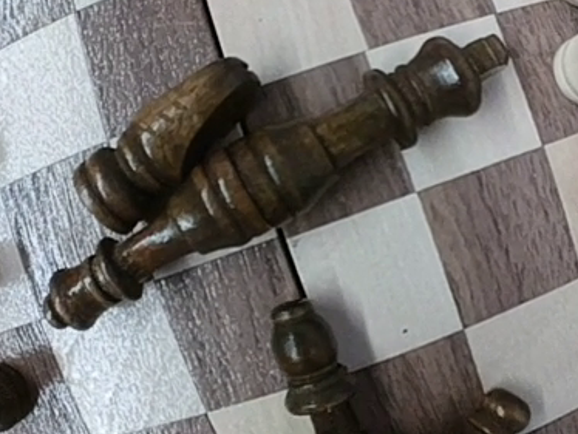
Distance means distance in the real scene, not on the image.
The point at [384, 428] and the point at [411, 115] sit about 66 mm from each other.
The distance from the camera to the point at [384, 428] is 107 mm.
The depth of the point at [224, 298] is 107 mm.
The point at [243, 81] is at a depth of 90 mm.
